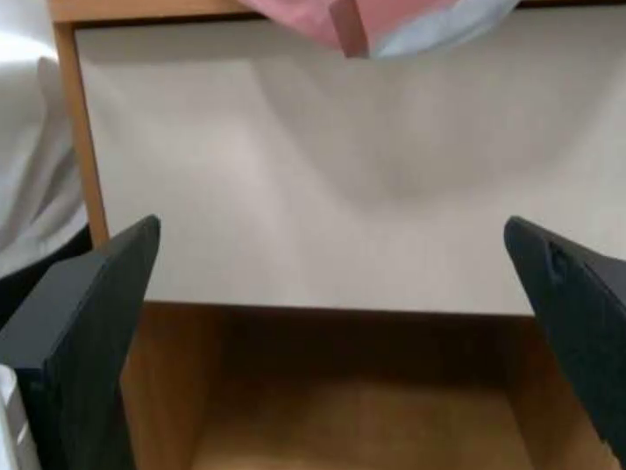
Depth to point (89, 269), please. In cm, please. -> The camera is 9.7cm from point (89, 269).
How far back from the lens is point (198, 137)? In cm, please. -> It's roughly 26.1cm from the lens.
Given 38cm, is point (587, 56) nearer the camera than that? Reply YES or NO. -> YES
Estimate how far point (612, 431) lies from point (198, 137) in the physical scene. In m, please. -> That's roughly 0.229m.
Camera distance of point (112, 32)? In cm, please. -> Roughly 24.1cm.
